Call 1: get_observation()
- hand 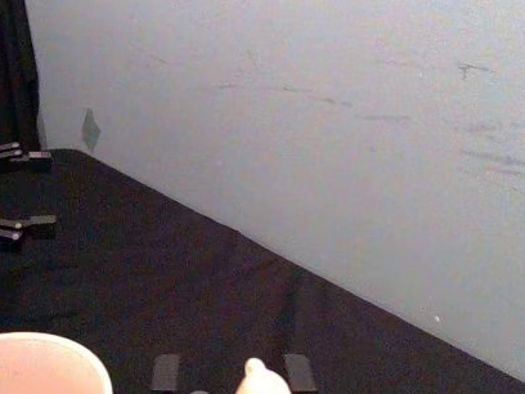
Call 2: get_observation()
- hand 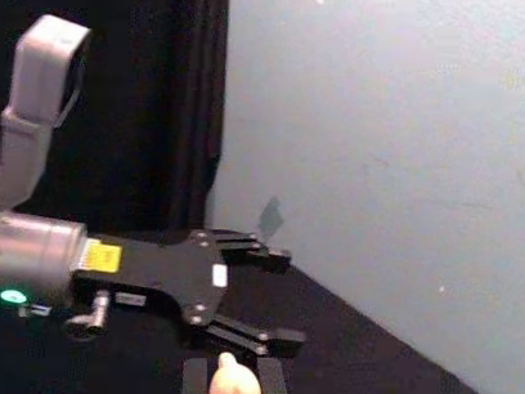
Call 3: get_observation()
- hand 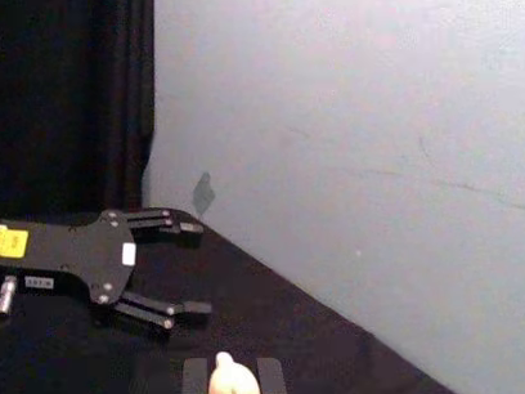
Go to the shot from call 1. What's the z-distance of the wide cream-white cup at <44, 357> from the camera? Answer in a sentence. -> The wide cream-white cup at <44, 357> appears at a camera distance of 11.9 in.
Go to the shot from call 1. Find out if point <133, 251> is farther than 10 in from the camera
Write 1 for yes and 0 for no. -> 1
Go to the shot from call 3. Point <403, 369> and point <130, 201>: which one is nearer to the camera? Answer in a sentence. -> Comparing point <403, 369> and point <130, 201>, the smaller distance from the camera belongs to point <403, 369>.
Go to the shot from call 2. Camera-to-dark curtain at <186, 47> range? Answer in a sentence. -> The distance between the lens and the dark curtain at <186, 47> is 36.9 in.
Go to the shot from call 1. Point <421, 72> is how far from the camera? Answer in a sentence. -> As far as I can tell, point <421, 72> is 15.9 in from the camera.
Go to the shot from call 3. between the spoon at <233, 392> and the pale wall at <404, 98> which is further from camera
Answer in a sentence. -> Given the spoon at <233, 392> and the pale wall at <404, 98>, the farther one from the lens is the pale wall.
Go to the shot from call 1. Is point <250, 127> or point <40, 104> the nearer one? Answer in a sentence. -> Measured from the camera, the closer of point <250, 127> and point <40, 104> is point <250, 127>.
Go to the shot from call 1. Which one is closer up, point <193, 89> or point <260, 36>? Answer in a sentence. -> Looking at point <193, 89> and point <260, 36>, what sits nearer the lens is point <260, 36>.
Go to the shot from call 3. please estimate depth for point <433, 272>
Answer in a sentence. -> Point <433, 272> appears at a camera distance of 19.1 in.
